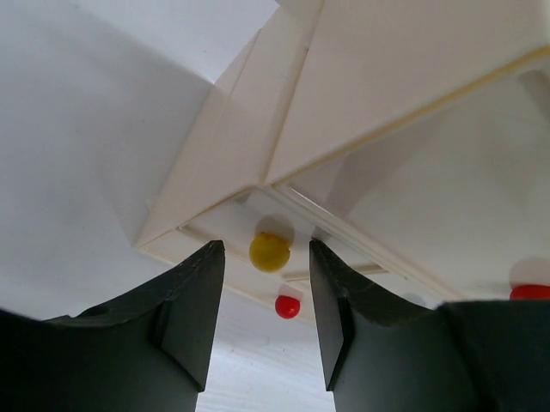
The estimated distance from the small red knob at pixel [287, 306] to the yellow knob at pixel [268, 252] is 11.0cm.
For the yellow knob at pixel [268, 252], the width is 1.8cm.
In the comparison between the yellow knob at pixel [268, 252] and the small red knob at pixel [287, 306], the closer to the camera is the yellow knob.
